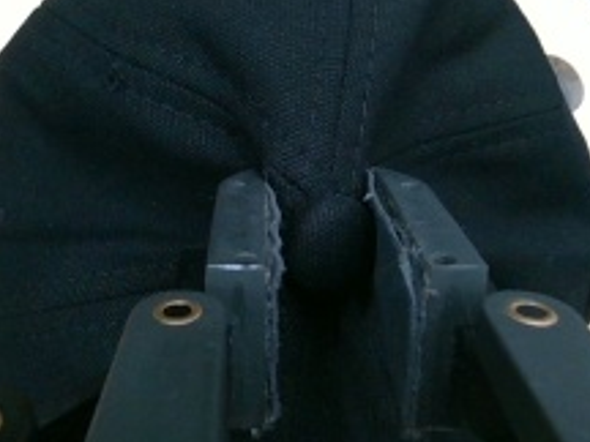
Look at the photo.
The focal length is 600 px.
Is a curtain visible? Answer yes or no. No.
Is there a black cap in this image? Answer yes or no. Yes.
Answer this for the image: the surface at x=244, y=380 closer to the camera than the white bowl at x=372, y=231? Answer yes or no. Not visible.
